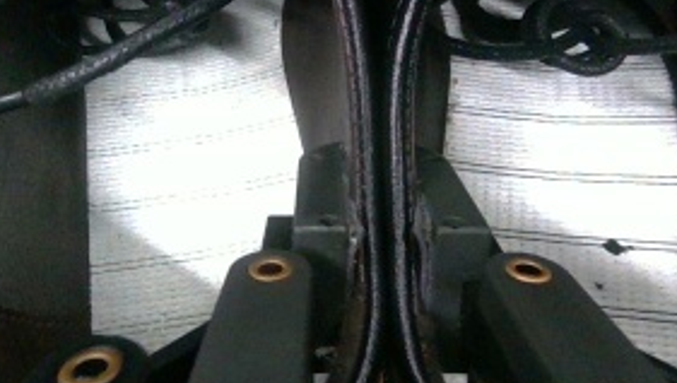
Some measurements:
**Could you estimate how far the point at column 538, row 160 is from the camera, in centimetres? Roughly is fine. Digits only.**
16

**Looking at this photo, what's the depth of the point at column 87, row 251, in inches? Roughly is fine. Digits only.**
6

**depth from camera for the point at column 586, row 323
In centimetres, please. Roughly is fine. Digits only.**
6

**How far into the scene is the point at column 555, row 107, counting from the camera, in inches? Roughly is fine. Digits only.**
6

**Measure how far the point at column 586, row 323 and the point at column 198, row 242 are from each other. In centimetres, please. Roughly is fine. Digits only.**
13

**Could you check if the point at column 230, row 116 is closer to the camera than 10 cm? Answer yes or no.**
No.

